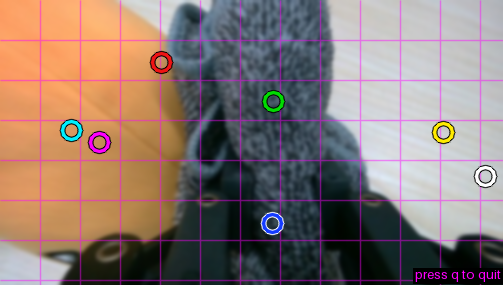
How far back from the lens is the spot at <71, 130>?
From the viewpoint of this photo, the spot at <71, 130> is 4.5 in away.
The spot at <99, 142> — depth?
Measured from the camera, the spot at <99, 142> is 4.6 in away.
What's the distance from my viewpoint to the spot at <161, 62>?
The camera is separated from the spot at <161, 62> by 4.3 in.
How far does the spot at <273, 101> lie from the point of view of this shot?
The image puts the spot at <273, 101> at a depth of 2.7 in.
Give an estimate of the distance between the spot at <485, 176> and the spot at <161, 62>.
In the real scene, the spot at <485, 176> and the spot at <161, 62> are separated by 9.7 in, point to point.
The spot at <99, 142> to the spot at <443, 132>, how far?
The spot at <443, 132> lies at a distance from the spot at <99, 142> of about 9.7 in.
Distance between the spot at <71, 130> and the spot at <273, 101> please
The spot at <273, 101> lies at a distance from the spot at <71, 130> of about 3.8 in.
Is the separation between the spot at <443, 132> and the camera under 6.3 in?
No.
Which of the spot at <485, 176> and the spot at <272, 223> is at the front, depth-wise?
Of the spot at <485, 176> and the spot at <272, 223>, the one in front from the camera's view is the spot at <272, 223>.
